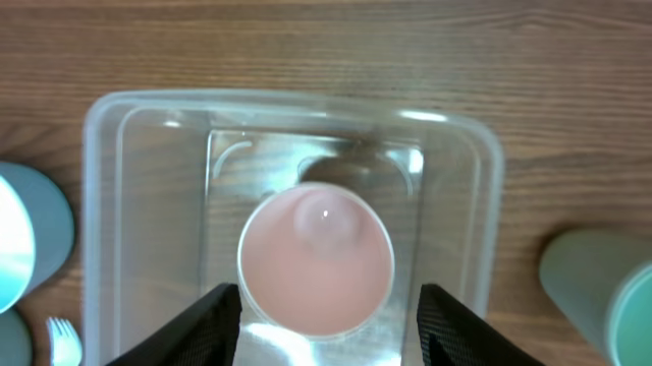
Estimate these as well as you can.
Adding atmospheric haze in post, where far objects fade toward gray, which of the fork @ (64, 339) or the green cup @ (596, 262) would fade more toward gray?
the fork
Suppose a coordinate system puts the green cup @ (596, 262) at a higher x than the fork @ (64, 339). Toward which image side, left or right, does x increase?
right
Would a gripper entering from the left border of the photo reach the green cup @ (596, 262) sooner than one entering from the right border?
no
